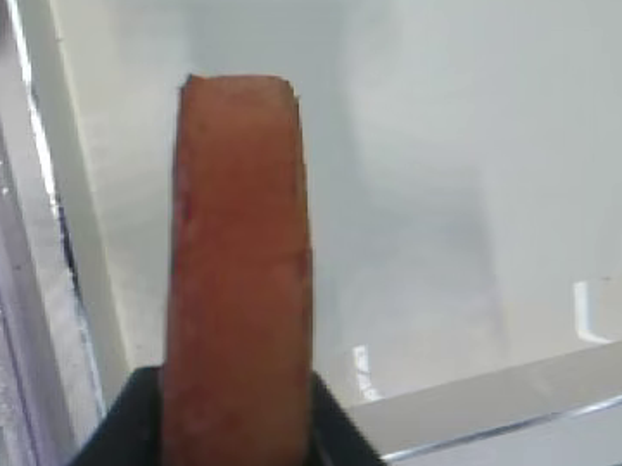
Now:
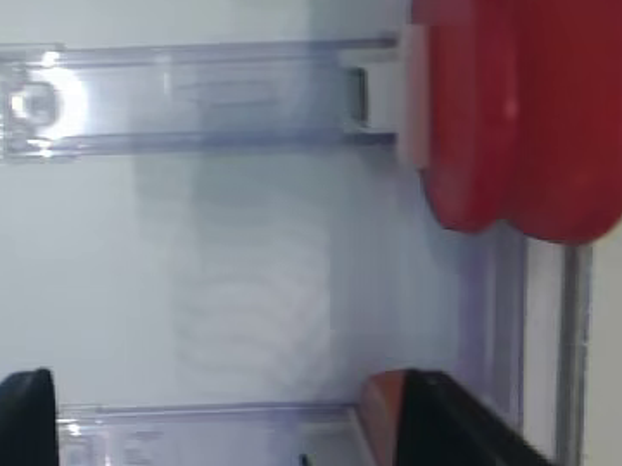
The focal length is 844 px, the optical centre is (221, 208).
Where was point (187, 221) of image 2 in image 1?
out of view
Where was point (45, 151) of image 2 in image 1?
out of view
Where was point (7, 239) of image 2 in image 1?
out of view
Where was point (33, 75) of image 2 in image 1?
out of view
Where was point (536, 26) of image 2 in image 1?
out of view
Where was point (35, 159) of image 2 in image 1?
out of view
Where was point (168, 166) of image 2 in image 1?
out of view
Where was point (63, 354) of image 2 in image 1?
out of view
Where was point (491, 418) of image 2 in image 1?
on the gripper
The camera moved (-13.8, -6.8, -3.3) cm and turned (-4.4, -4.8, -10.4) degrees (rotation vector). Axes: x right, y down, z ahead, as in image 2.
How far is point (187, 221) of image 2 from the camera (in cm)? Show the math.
Match in image 1: out of view, so can't triangulate
Depth by eye: about 28.8 cm
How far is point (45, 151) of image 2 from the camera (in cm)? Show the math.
Match in image 1: out of view, so can't triangulate
Depth by eye: about 28.2 cm
